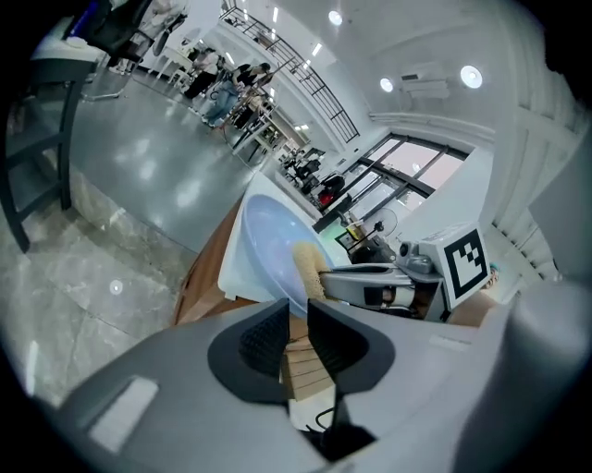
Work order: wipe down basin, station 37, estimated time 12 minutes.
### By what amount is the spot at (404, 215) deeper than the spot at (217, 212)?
about 1.76 m

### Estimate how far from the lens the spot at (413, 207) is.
about 2.67 m

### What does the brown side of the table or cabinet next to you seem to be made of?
Wood

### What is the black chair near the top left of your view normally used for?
Sitting on

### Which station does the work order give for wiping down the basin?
Station 37

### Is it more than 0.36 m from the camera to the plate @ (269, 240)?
no

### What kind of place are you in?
You are in a large, bright indoor workspace with people, desks and big windows.

